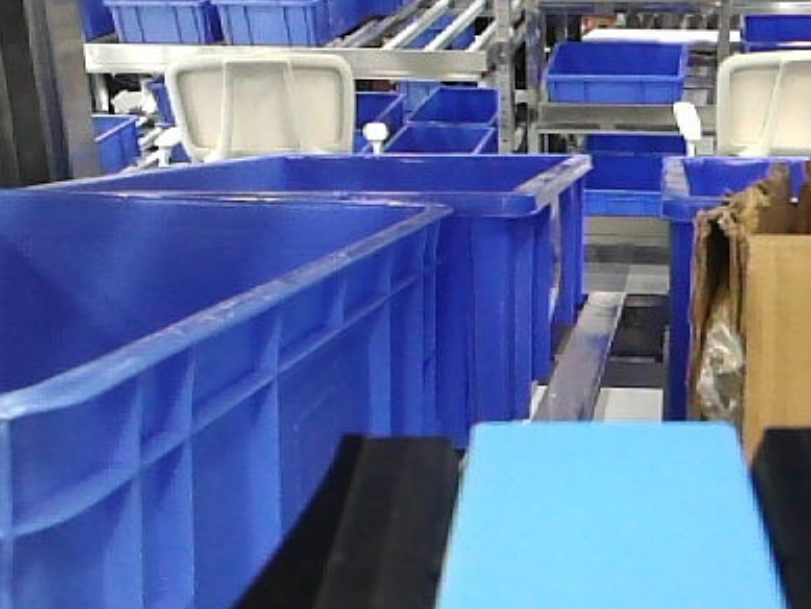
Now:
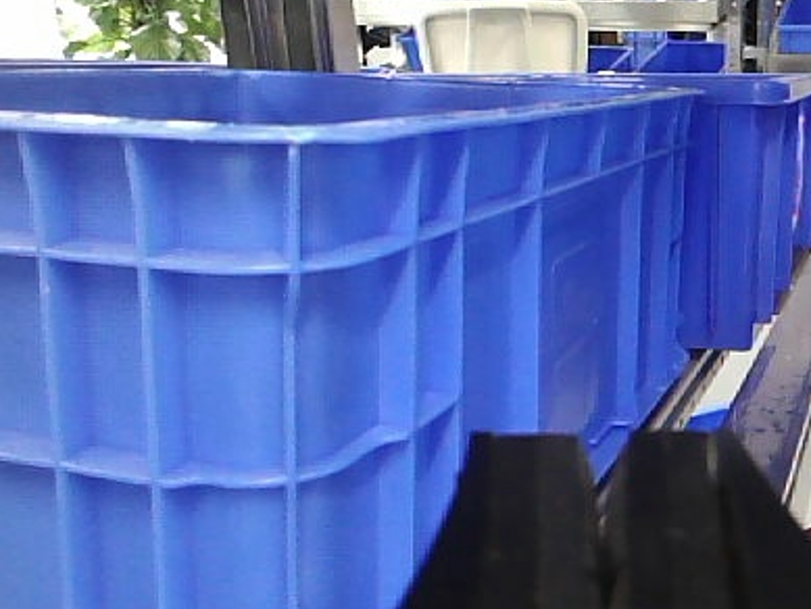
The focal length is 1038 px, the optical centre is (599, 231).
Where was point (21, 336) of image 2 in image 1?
out of view
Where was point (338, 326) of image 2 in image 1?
[60, 564]
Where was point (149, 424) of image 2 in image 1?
out of view
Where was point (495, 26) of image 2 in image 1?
[254, 79]
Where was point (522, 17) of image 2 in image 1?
[283, 71]
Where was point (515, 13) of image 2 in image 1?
[276, 67]
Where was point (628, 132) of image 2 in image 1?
[373, 272]
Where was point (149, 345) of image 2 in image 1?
out of view
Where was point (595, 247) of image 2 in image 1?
[341, 392]
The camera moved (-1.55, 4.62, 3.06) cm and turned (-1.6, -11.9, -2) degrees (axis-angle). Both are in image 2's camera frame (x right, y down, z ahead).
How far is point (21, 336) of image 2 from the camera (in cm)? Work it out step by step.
Match in image 1: out of view, so can't triangulate
Depth: about 23.6 cm
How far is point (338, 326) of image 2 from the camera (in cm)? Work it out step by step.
Match in image 1: (60, 564)
Lens distortion: small
Without the rotation = (60, 564) rotated by (1.6, 11.9, 2) degrees = (304, 493)
Disparity in y = 493 - 326 = 167 px
Pixels from centre = 493 - 231 = 262 px
Depth = (focal length * move down - pixels from centre * move ahead) / disparity = (1038 * 4.62 - 262 * 3.06) / 167 = (4795.56 - 801.72) / 167 = 3993.84 / 167 = 23.9 cm
